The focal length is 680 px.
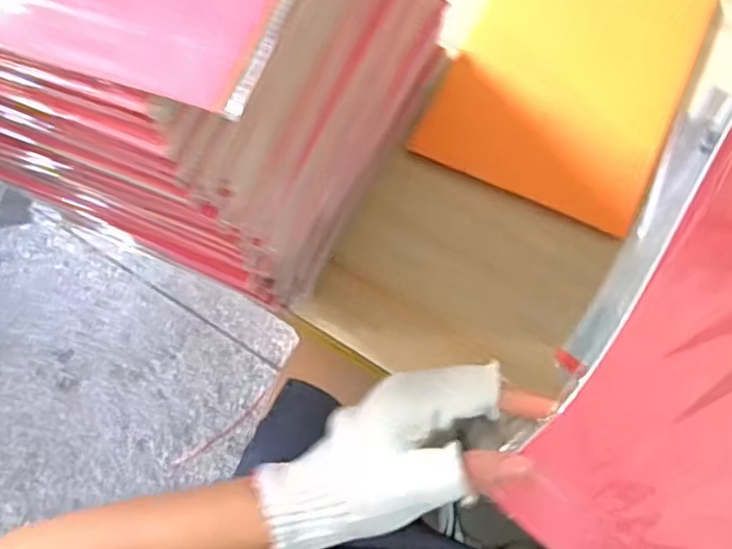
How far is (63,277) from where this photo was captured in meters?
1.471

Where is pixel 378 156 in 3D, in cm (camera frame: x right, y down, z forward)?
(1.4, -10.1, 58.7)

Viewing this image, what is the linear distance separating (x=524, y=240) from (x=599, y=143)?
0.365 feet

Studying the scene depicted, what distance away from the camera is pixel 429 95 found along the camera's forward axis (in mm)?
623

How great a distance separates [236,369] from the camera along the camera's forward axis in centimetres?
138.5

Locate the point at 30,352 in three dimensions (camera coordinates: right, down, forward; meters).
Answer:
(-0.644, 0.155, 1.422)

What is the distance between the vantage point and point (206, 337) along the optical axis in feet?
4.641

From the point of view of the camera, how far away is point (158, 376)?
1.395 meters

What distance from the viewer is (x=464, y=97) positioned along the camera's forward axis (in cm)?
62.4

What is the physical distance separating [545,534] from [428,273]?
30.0cm

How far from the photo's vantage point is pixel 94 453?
1346mm

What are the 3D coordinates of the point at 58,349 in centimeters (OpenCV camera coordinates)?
(-59.2, 15.0, 142.2)

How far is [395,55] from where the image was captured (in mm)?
534

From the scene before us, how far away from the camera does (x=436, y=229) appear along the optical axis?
611 millimetres

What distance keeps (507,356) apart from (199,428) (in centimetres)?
90.4
